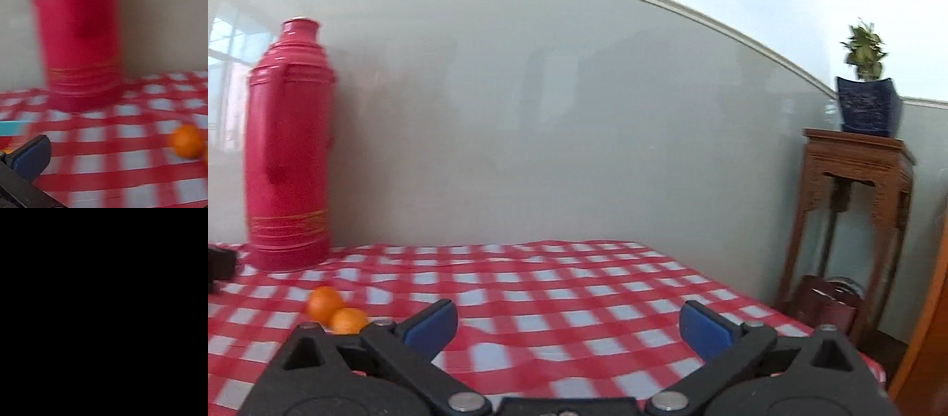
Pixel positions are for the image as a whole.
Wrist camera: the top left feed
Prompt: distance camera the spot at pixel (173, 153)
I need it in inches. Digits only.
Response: 12.3

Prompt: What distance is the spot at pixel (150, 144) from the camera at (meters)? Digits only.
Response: 0.336

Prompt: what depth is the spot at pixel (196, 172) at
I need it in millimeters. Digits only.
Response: 277

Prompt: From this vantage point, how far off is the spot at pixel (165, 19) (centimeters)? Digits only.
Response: 51.1

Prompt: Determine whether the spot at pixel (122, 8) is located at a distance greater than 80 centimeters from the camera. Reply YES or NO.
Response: NO

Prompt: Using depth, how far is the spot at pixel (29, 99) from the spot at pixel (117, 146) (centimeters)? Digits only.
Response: 23.2

